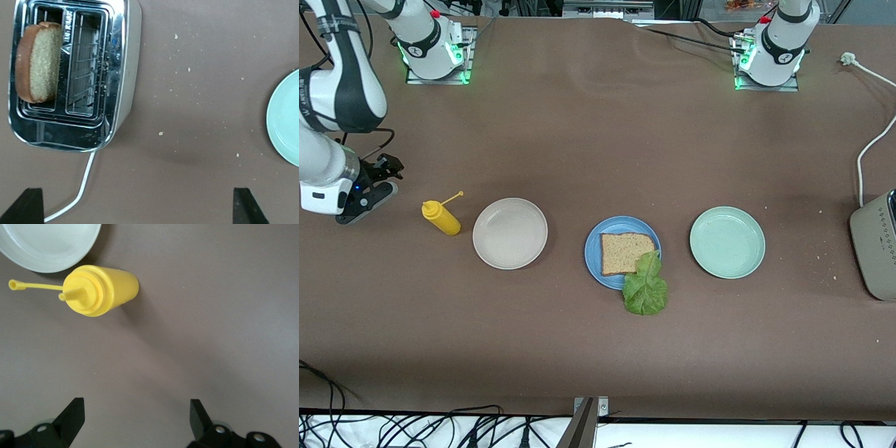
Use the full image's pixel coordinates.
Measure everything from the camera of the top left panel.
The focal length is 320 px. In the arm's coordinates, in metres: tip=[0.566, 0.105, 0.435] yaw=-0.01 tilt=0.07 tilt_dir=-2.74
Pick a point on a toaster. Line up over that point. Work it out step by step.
Toaster: pixel (126, 37)
Where the gripper would land: (168, 78)
Gap right in the image ≈ -0.048 m
Gap up in the image ≈ 0.081 m
Image right, in the arm's axes = (cos(yaw), sin(yaw)) = (cos(-0.01), sin(-0.01)) = (1.000, -0.010)
Image up, in the arm's axes = (-sin(yaw), cos(yaw)) = (0.010, 1.000)
Move = gap right * image right + gap up * image up = -0.048 * (1.000, -0.010) + 0.081 * (0.010, 1.000) = (-0.047, 0.081) m
Goal = tip + move = (0.566, 0.105) + (-0.047, 0.081) = (0.519, 0.186) m
Distance to move = sqrt((-0.047)^2 + 0.081^2) = 0.094 m
Lined up before the move (within 0.02 m)? 0.094 >= 0.02, so no
